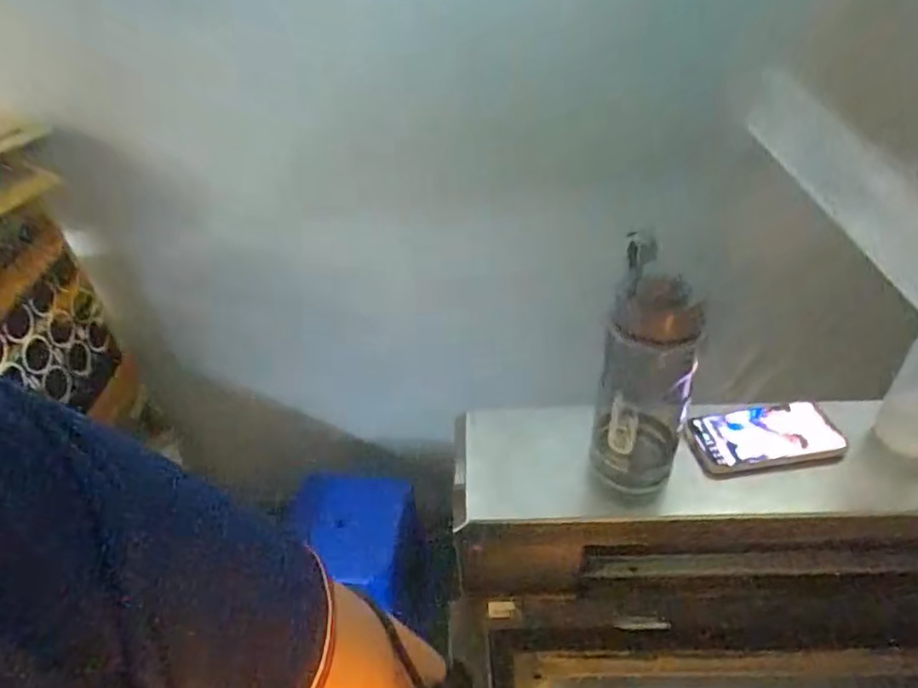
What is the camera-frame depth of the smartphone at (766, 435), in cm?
68.1
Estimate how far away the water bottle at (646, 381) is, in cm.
59.5
